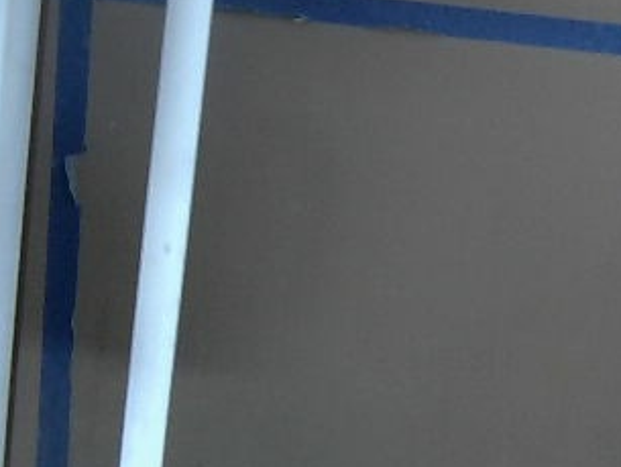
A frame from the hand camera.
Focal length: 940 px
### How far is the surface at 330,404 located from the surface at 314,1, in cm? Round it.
13 centimetres

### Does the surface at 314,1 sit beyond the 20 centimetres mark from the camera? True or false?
true

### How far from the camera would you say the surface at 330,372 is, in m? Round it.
0.32 metres

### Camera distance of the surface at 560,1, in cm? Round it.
29 centimetres

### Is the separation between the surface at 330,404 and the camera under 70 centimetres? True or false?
true

